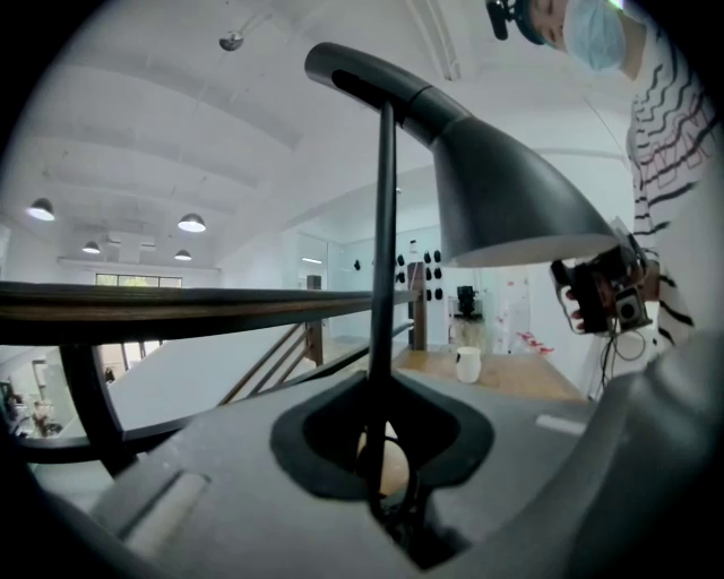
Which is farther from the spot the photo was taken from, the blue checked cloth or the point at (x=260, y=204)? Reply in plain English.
I can't see the blue checked cloth here.
